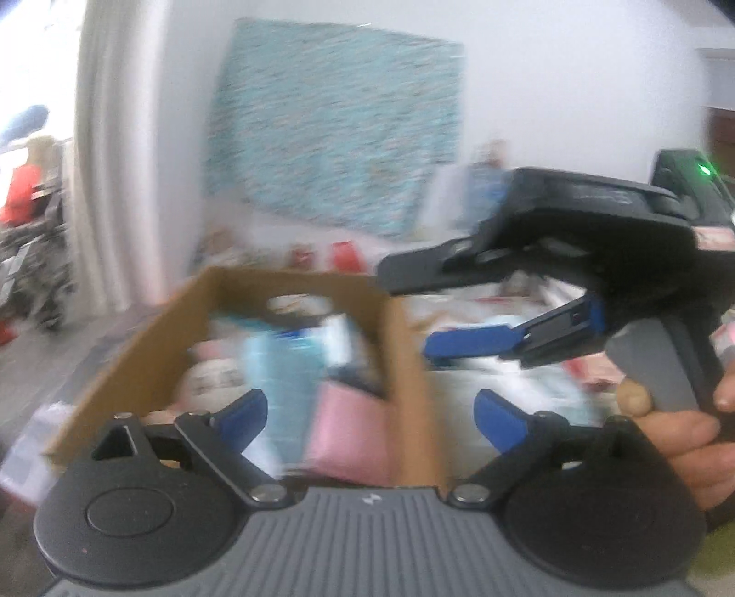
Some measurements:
Q1. is the spot at (187, 292) further away than 1 foot from cam
Options: Yes | No
A1. Yes

Q2. When you look at this picture and think about how far things are from the camera, which would you say is nearer, the spot at (414, 77) or the spot at (264, 367)?
Options: the spot at (414, 77) | the spot at (264, 367)
A2. the spot at (264, 367)

Q3. I'd like the distance from the camera to the spot at (459, 177).
Options: 3.5 feet | 15.8 feet | 5.8 feet | 9.6 feet
A3. 5.8 feet

Q4. Report the depth value at the spot at (493, 374).
Options: 1.1 feet | 2.0 feet
A4. 1.1 feet

Q5. If you stretched a string from the spot at (358, 41) straight to the spot at (187, 292), how long would it be?
Options: 5.6 feet | 10.6 feet
A5. 5.6 feet

Q6. If I'm looking through this camera, how far away is the spot at (358, 41)?
Options: 4.5 feet | 1.1 feet | 9.1 feet | 2.3 feet
A6. 4.5 feet

Q7. At what distance from the camera does the spot at (370, 134) appear?
Options: 8.4 feet | 5.4 feet | 13.2 feet
A7. 5.4 feet

Q8. How far does the spot at (370, 134) sit from the spot at (414, 77)?
Options: 1.3 feet | 0.7 feet | 5.3 feet | 2.6 feet
A8. 1.3 feet

